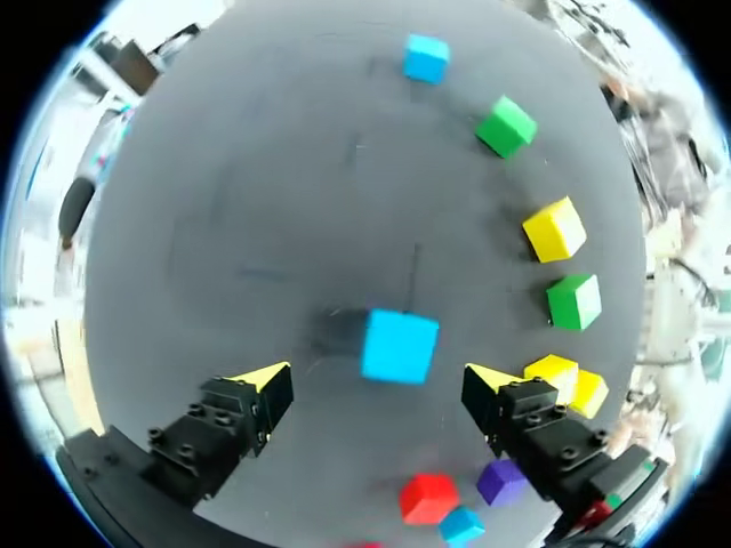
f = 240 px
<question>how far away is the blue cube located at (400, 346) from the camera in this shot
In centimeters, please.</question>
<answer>The depth is 10.5 cm.</answer>
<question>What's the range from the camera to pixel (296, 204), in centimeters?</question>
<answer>Looks like 13.2 cm.</answer>
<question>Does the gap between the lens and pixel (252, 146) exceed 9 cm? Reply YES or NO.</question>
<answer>YES</answer>
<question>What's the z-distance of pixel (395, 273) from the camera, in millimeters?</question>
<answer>It's about 136 mm away.</answer>
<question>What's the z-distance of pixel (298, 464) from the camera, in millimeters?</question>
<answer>126 mm from the camera.</answer>
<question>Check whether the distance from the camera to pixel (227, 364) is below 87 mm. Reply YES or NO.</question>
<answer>NO</answer>
